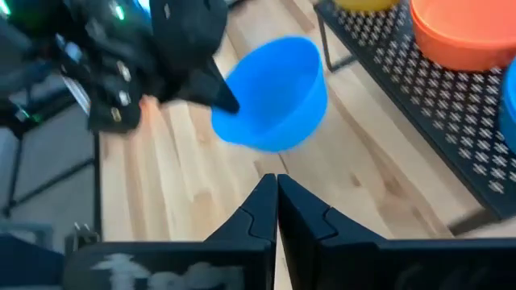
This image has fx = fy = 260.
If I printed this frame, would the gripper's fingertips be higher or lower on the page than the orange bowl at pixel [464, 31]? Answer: lower
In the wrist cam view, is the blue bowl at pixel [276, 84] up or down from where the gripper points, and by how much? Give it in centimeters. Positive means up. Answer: 1.6
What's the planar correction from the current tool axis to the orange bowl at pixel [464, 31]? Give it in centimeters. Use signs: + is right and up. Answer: (19.2, 7.0)
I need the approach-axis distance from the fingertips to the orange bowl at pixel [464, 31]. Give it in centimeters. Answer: 18.0
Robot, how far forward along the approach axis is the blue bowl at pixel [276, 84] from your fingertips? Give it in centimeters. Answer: 19.4
